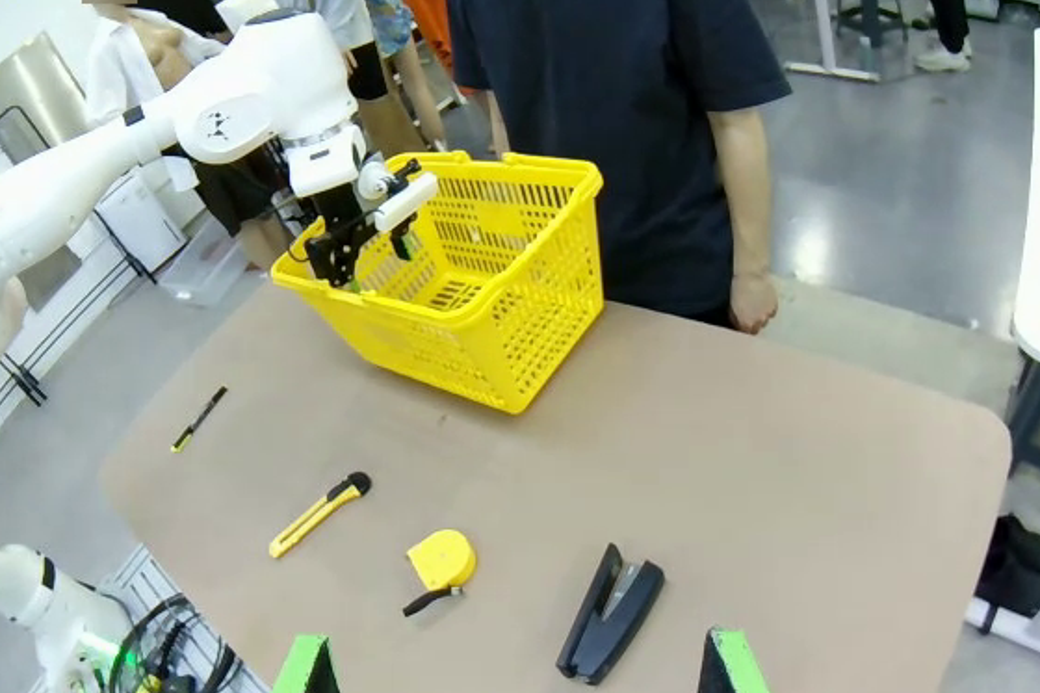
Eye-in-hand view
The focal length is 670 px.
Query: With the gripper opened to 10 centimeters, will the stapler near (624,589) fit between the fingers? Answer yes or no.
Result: yes
